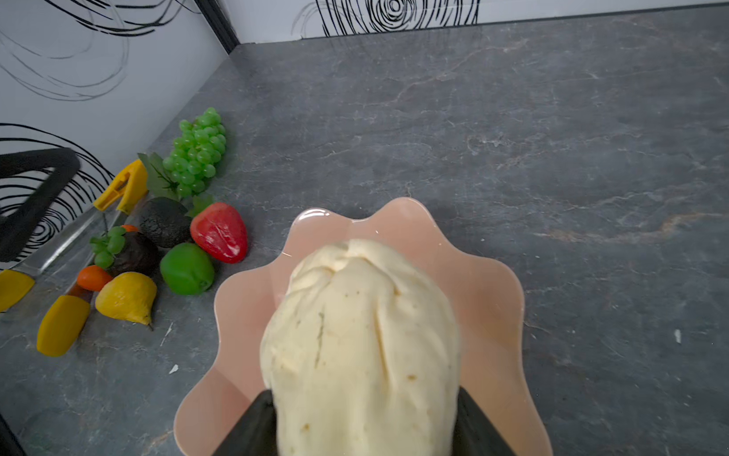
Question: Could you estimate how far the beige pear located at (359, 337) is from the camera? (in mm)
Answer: Somewhere near 77 millimetres.

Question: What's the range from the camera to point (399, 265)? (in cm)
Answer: The camera is 9.5 centimetres from point (399, 265).

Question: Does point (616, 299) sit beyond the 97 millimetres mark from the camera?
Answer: Yes.

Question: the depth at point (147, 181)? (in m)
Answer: Estimated at 0.409 metres.

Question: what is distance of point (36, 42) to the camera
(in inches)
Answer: Roughly 18.6 inches.

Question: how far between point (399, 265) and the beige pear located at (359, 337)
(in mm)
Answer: Roughly 27 millimetres.

